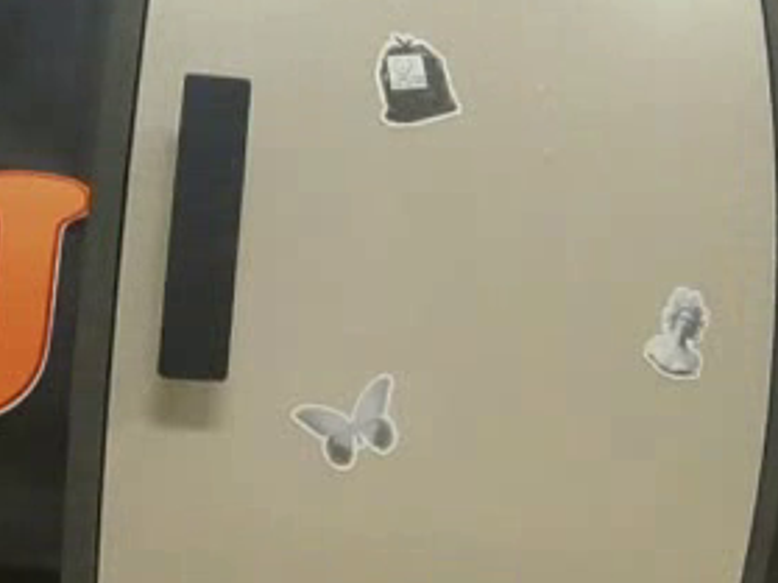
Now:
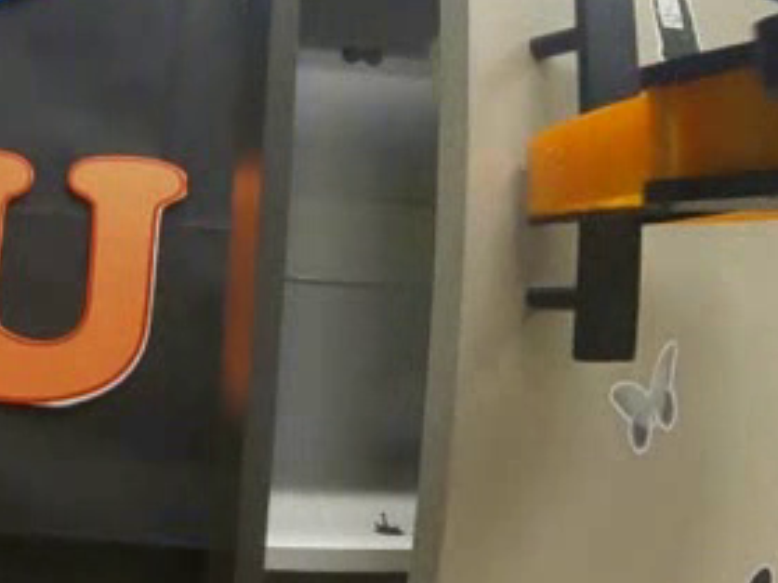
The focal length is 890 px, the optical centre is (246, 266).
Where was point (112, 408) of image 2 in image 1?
[9, 430]
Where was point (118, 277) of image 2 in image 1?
[18, 295]
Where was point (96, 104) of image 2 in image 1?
[2, 117]
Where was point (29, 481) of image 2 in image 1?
out of view
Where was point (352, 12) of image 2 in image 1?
hidden
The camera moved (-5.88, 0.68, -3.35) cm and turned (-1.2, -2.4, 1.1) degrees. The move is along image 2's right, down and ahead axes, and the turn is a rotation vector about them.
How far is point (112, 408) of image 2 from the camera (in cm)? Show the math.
Same point in image 1: (9, 430)
Lens distortion: too large to triangulate
Depth by eye ≈ 85.5 cm
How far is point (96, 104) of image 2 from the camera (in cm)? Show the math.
Same point in image 1: (2, 117)
Lens distortion: too large to triangulate
Depth by eye ≈ 90.7 cm
